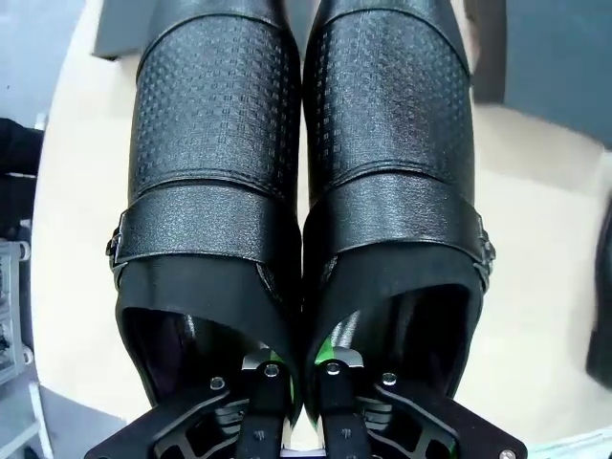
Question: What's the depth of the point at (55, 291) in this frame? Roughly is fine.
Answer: Its depth is about 33 cm.

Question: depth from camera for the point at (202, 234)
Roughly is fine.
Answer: About 10 cm.

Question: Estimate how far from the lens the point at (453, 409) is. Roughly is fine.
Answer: I'd estimate 8 cm.

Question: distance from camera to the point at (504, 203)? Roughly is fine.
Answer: The camera is 33 cm from the point at (504, 203).

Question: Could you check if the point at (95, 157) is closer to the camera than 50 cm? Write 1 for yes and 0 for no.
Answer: 1

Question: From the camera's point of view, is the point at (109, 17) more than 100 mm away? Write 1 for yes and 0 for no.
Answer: 1

